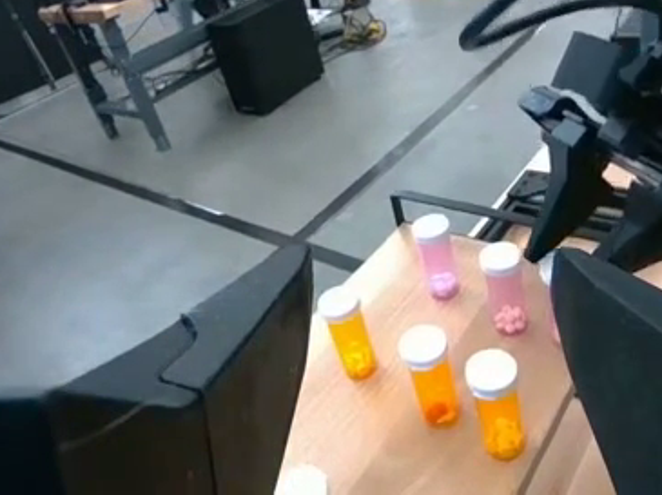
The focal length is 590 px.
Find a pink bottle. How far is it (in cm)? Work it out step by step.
Position in the image: (432, 225)
Edges: (428, 214), (442, 300)
Span in pixels = √((442 - 428)² + (300 - 214)²) = 87 px
Physical span ≈ 6.6 cm
Depth = focal length × physical span / span in pixels = 590 × 6.6 / 87 = 44.8 cm
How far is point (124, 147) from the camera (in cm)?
345.2
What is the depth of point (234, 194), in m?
2.695
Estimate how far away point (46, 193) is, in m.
3.141
